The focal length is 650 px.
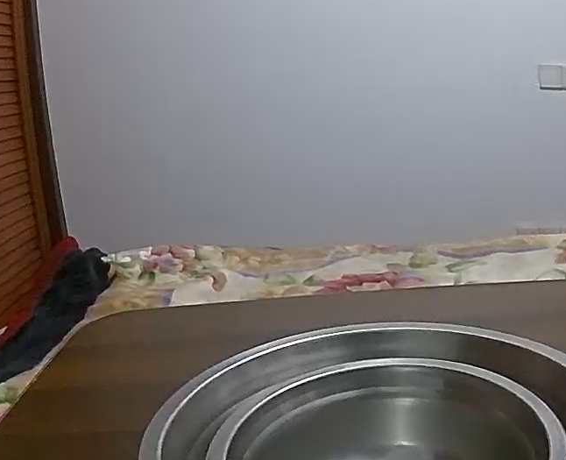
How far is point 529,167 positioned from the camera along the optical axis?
6.975 feet

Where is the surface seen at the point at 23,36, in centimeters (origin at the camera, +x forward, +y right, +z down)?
(127.9, -55.0, -43.2)

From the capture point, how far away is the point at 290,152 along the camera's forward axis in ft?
7.196

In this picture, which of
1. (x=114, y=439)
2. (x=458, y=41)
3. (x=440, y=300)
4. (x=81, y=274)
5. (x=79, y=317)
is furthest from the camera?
(x=458, y=41)

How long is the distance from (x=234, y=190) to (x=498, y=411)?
204.0cm

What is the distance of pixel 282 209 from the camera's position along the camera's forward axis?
2238mm

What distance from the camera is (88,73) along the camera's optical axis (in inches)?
86.02

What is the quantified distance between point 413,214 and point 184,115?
845 millimetres

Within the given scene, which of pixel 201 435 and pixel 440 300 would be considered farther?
pixel 440 300

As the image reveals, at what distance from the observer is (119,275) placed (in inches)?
54.56

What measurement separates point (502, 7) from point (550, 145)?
1.640 ft

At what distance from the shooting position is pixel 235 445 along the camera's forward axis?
0.760 ft

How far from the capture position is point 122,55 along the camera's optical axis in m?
2.164

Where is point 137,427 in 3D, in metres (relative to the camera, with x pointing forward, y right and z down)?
(0.370, -0.088, 0.114)

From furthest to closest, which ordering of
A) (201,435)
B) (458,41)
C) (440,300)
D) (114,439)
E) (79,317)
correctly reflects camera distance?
(458,41) → (79,317) → (440,300) → (114,439) → (201,435)

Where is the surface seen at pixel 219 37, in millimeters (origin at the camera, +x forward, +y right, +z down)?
(2122, -218, -650)

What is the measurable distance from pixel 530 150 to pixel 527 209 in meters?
0.210

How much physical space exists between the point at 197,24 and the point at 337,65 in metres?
0.485

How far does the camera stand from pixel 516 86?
2.069 meters

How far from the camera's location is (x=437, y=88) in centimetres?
209.9

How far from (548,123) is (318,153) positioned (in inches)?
30.85

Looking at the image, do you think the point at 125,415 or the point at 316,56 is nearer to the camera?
the point at 125,415
